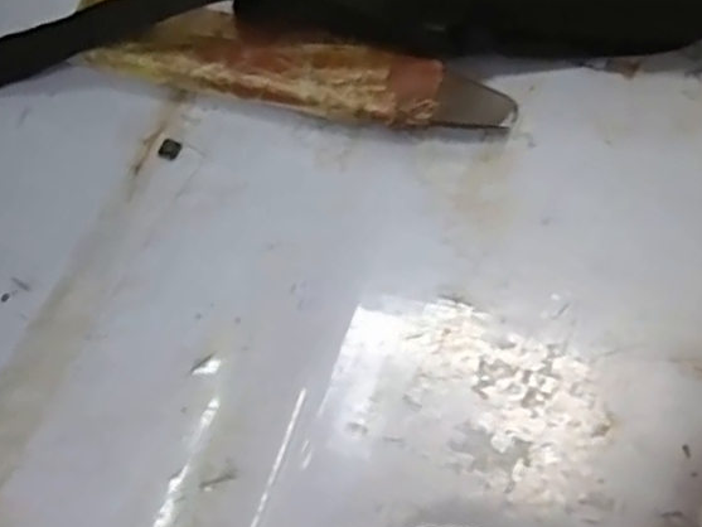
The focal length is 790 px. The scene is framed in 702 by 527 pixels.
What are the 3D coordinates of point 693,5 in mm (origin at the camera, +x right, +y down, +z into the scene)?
(137, -103, 315)

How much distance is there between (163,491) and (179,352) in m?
0.050

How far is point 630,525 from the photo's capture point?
10.58 inches

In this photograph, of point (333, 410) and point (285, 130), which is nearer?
point (333, 410)

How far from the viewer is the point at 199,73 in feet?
1.061

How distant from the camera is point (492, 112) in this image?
0.318 metres

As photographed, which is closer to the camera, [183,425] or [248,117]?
[183,425]

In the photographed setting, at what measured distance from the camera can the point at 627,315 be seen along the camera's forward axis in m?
0.295

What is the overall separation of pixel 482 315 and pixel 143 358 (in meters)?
0.127

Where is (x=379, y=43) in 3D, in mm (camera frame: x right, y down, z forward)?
(12, -90, 324)

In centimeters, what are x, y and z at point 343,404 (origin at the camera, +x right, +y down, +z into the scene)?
(-0.3, 5.1, 28.4)

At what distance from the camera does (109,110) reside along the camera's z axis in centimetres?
33.4

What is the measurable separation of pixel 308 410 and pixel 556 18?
0.188 m

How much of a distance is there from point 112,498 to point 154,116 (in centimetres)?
15.5

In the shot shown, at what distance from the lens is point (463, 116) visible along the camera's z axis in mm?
317

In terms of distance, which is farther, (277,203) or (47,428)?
(277,203)

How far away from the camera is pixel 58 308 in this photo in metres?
0.302

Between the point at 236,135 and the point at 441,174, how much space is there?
8.7 centimetres

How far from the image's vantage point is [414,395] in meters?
0.286

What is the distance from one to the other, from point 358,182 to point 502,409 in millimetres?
105

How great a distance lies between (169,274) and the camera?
1.004ft
